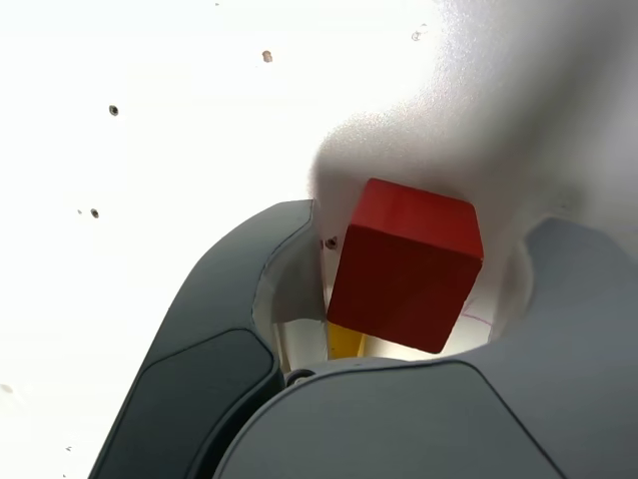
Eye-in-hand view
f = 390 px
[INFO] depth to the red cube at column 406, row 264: 11.2 cm.
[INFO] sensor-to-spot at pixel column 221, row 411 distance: 6.1 cm.
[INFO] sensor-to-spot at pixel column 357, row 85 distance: 13.5 cm.
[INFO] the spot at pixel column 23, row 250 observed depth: 22.6 cm.
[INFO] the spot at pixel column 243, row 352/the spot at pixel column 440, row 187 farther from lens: The spot at pixel column 440, row 187.
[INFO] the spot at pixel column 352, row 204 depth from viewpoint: 15.6 cm.
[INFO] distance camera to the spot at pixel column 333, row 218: 16.2 cm.
